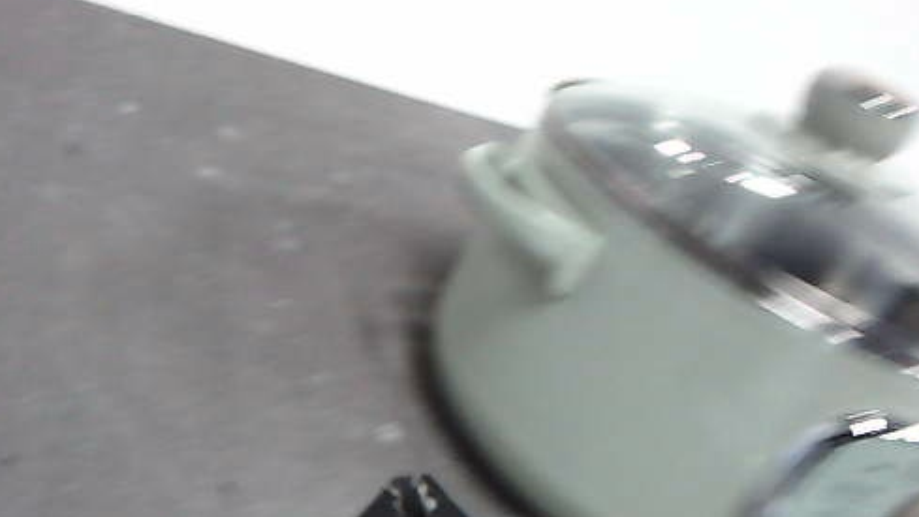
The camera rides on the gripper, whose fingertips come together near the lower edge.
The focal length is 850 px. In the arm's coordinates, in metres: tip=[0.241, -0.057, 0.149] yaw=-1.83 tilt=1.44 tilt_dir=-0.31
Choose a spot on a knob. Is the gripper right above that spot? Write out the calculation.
Knob: at (859, 115)
Spot straight below the gripper: below the picture
Error right in the picture: about 0.164 m
Error up in the picture: about 0.230 m
Picture right, in the arm's axes = (cos(yaw), sin(yaw)) = (cos(-1.83), sin(-1.83)) = (-0.256, -0.967)
Picture up, in the arm's axes = (-sin(yaw), cos(yaw)) = (0.967, -0.256)
Move = error right * picture right + error up * picture up = 0.164 * (-0.256, -0.967) + 0.230 * (0.967, -0.256) = (0.180, -0.217) m
Goal = tip + move = (0.241, -0.057) + (0.180, -0.217) = (0.421, -0.274) m
Length of the move = sqrt(0.180^2 + (-0.217)^2) = 0.282 m
Lined up (within 0.02 m)? 0.282 >= 0.02, so no
